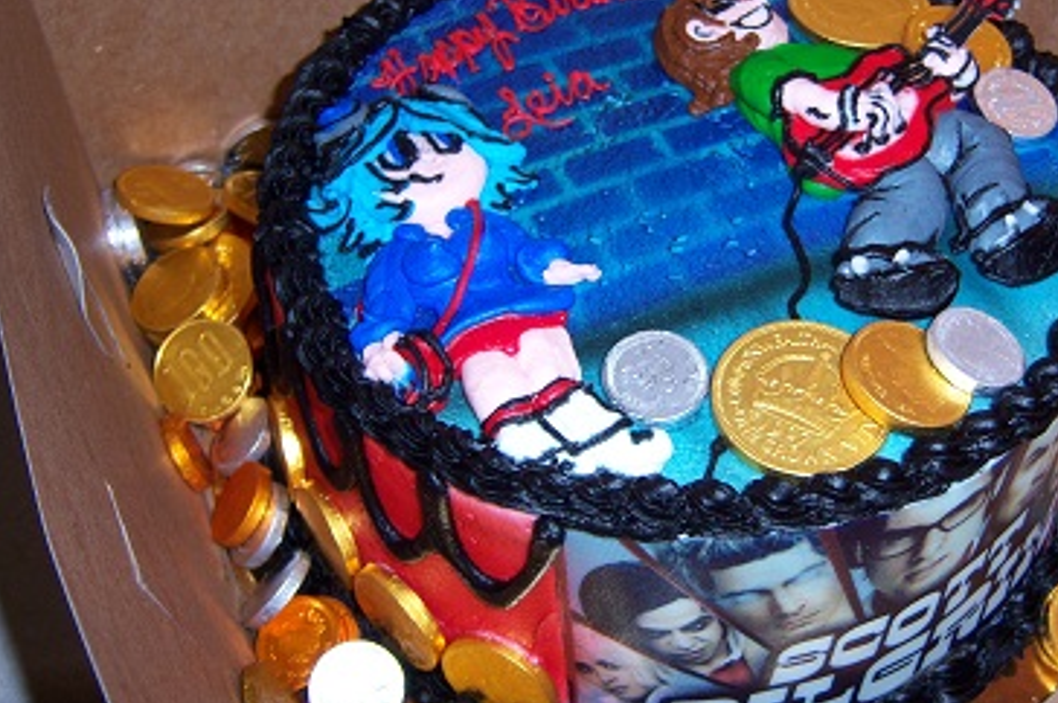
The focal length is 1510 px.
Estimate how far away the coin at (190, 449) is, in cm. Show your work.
Opposite edges: (165, 415), (204, 492)
Actual size ≈ 2.3 cm
Size in the image = √((204 − 165)² + (492 − 415)²) = 86 px
Distance = focal length × actual size / size in the image = 1510 × 2.3 / 86 = 40.4 cm
